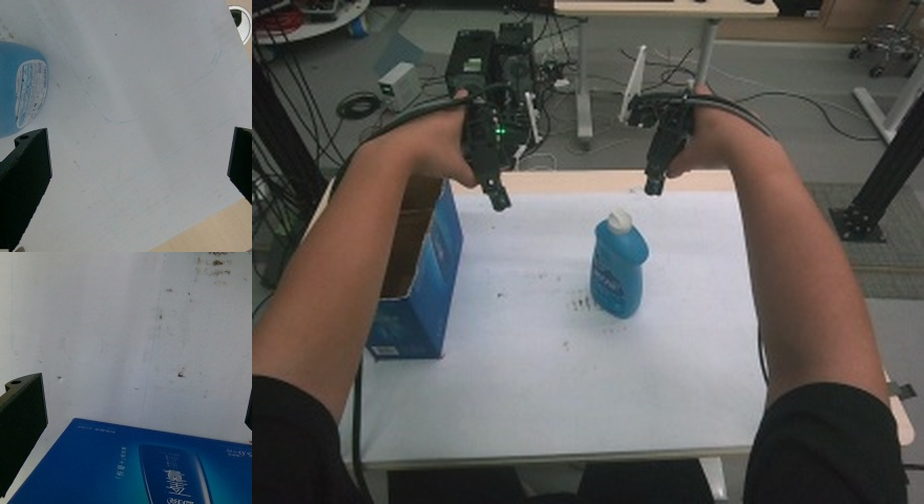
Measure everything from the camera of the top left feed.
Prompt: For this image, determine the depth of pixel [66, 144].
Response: 300 mm

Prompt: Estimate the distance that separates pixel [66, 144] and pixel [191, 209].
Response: 210 mm

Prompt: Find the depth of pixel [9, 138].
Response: 286 mm

